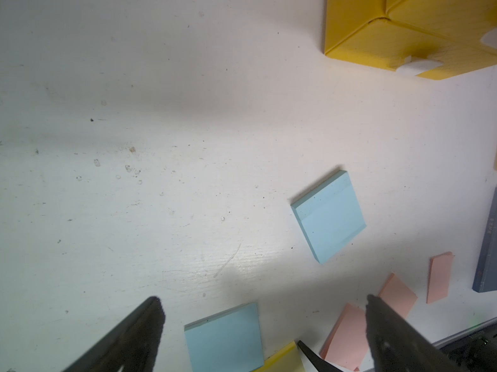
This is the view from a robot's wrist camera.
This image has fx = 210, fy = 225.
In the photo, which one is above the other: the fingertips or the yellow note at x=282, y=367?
The fingertips appear above the yellow note at x=282, y=367 in the photo.

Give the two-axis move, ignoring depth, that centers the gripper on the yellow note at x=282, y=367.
The offset is 1.7 cm to the right and 22.3 cm down.

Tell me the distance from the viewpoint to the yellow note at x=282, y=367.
Estimated at 26.8 cm.

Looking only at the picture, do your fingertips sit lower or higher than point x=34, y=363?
In the picture, the fingertips appear higher than point x=34, y=363.

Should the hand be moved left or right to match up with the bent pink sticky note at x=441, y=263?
Right, no doubt.

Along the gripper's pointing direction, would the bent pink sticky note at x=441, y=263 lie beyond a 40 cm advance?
no

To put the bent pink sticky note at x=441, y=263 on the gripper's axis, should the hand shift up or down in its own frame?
To aim directly at the bent pink sticky note at x=441, y=263, the end effector must shift, in its own frame, down.

